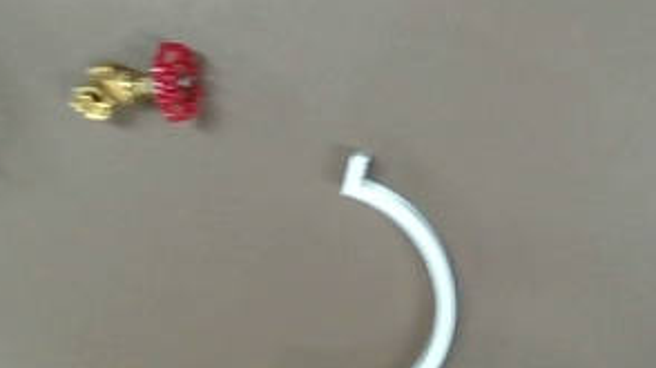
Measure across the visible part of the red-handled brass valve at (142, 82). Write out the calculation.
Real size ≈ 6.9 cm
Edge pixels: (90, 82), (199, 82)
Size in the image = 199 - 90 = 109 px
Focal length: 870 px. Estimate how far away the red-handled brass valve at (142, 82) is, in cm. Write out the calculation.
Distance from the camera = focal length · real size / size in the image = 870 · 6.9 / 109 = 55.1 cm
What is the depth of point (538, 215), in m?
0.563
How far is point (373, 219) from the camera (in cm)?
57.1
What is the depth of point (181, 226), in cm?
58.1
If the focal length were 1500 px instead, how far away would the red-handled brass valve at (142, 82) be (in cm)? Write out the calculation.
Distance from the camera = focal length · real size / size in the image = 1500 · 6.9 / 109 = 95.0 cm
